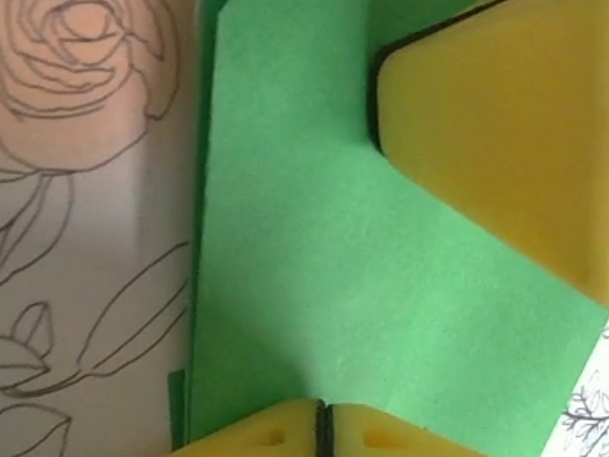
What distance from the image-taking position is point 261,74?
8.0 centimetres

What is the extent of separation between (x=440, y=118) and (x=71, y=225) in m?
0.043

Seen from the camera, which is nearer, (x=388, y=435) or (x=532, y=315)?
(x=388, y=435)

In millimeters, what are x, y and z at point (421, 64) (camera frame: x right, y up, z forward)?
(14, 20, 81)

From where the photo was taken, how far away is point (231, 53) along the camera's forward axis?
78mm

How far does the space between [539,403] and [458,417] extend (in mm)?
23

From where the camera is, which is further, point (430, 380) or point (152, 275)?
point (430, 380)

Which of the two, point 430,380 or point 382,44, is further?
point 430,380

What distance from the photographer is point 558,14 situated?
0.209 ft

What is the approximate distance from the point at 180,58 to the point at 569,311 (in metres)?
0.091

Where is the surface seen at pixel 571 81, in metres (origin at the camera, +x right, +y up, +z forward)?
(0.026, 0.014, 0.065)

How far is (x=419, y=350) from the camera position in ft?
0.354

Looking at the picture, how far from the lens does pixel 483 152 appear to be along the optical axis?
0.077 meters

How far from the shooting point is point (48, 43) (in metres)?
0.067

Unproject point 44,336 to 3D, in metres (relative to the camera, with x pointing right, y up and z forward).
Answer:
(-0.027, -0.011, 0.073)

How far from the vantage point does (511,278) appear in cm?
11.8

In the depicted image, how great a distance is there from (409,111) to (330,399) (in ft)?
0.138

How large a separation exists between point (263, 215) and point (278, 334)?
0.016 meters

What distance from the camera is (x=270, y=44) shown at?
0.262ft

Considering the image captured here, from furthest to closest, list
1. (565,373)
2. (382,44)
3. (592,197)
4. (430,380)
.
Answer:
(565,373) → (430,380) → (382,44) → (592,197)

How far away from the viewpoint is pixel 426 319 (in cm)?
10.7

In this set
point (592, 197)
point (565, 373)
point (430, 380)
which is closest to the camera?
point (592, 197)

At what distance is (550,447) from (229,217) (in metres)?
0.094
